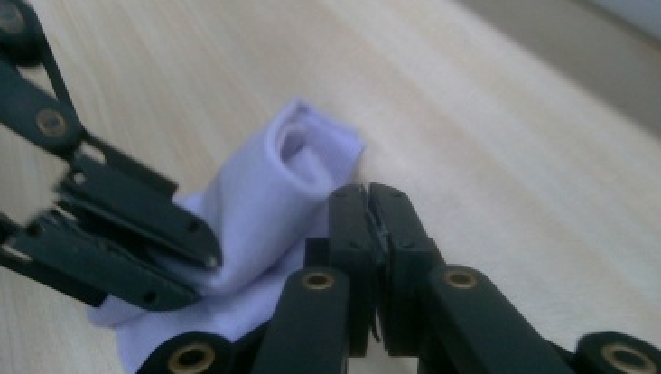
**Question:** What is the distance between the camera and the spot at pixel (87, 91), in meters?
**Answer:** Somewhere near 0.190 meters.

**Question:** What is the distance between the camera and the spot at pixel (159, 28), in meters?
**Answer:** Somewhere near 0.200 meters.

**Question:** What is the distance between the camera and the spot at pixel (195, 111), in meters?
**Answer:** Somewhere near 0.170 meters.

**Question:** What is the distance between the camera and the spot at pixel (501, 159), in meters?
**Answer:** Somewhere near 0.132 meters.

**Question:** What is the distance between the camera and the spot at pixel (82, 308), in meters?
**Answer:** Somewhere near 0.140 meters.

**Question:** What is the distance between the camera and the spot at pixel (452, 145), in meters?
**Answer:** Somewhere near 0.138 meters.

